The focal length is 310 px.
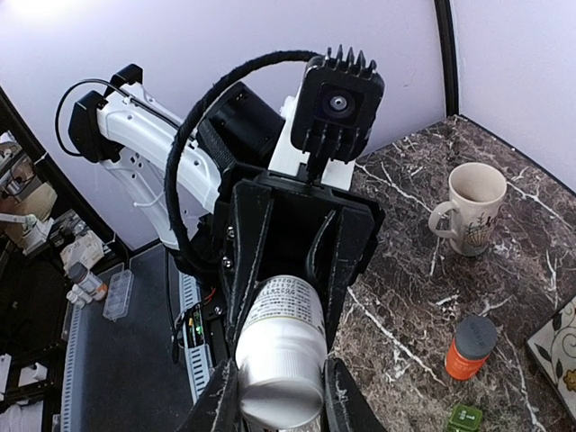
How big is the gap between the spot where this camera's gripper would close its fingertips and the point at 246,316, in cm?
2.9

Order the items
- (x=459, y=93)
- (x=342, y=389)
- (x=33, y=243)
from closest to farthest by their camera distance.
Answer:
(x=342, y=389) < (x=459, y=93) < (x=33, y=243)

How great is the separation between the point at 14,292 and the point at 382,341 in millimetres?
3729

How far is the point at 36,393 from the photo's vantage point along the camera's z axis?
0.508 meters

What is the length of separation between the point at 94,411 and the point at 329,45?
36.43 inches

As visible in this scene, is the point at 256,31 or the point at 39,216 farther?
the point at 39,216

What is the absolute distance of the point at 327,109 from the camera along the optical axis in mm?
135

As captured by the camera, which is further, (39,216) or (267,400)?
(39,216)

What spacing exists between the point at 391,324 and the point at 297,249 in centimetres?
33.5

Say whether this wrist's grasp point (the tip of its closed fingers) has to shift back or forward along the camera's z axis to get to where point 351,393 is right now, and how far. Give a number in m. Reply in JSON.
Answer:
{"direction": "back", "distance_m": 0.024}

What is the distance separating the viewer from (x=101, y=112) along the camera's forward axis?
0.955 feet

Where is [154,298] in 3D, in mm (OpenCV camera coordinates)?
(-279, 182, 633)

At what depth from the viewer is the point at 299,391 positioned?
0.080 meters

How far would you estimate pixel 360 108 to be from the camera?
0.431 ft

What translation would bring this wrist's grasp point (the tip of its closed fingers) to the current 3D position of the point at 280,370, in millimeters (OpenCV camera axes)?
(0, -7, -12)

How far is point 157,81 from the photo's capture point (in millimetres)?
550

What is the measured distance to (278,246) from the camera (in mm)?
183

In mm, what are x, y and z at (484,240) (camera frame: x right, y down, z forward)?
(330, 39, 420)

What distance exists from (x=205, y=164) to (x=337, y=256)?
0.650 ft

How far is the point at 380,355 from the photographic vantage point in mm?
408

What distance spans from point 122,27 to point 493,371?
0.844 meters

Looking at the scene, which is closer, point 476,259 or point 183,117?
point 476,259

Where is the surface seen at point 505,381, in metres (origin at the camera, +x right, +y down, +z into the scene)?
(0.312, 0.227, 0.304)

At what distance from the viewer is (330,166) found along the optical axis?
181mm

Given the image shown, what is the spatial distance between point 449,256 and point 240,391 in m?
0.498

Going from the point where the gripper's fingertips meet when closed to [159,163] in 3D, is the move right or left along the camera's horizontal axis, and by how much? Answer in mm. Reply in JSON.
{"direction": "left", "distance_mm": 130}

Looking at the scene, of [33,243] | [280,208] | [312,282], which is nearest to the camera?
[312,282]
